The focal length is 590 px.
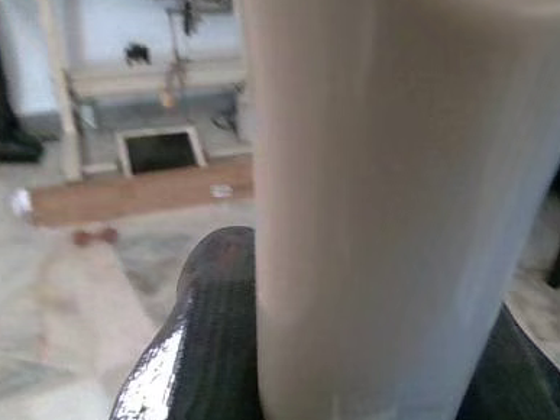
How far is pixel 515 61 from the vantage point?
0.046m

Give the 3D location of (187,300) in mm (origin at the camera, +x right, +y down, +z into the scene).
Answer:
(-11, 11, 72)

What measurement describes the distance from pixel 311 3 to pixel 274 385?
0.120ft

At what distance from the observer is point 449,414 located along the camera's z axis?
0.060 meters

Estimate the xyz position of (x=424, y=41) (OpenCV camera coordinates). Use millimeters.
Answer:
(11, -13, 45)

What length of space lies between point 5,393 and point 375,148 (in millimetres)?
1214

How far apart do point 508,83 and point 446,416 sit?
0.111ft

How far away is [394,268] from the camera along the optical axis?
5.3 centimetres

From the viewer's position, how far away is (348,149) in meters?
0.049

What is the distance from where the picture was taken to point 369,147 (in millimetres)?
49

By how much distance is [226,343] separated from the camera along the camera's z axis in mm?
60

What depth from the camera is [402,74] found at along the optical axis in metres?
0.046

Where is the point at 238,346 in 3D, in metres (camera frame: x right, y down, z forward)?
(-0.004, 0.014, 0.060)

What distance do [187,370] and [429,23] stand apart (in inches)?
1.52

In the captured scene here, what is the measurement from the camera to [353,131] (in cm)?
4.9

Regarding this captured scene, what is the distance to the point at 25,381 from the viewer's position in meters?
1.114

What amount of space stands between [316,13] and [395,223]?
0.73 inches
